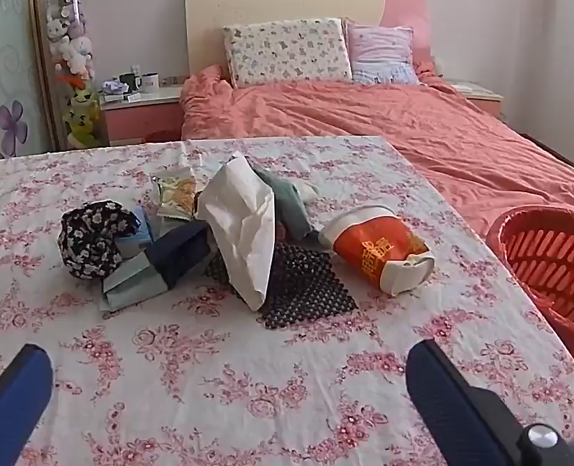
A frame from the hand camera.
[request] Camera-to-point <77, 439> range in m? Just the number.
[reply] 0.22
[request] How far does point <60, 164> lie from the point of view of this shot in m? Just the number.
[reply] 0.59
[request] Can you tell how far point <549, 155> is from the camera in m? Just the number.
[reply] 1.48
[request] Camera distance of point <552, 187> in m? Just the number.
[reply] 1.19
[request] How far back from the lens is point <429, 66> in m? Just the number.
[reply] 2.40
